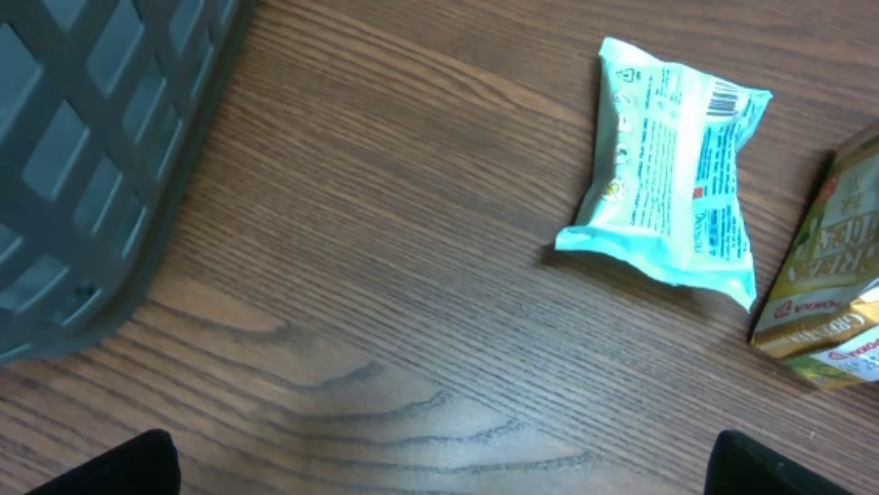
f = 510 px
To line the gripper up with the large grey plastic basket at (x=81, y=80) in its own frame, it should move 86 millimetres to the left and 63 millimetres up.
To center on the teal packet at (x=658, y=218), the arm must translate right.
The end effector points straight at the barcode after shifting 139 millimetres to the right and 45 millimetres up.
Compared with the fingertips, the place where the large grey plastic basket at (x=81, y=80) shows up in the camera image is higher.
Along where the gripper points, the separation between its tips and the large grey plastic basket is 60 millimetres.
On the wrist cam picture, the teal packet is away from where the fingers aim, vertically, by 3 millimetres up.
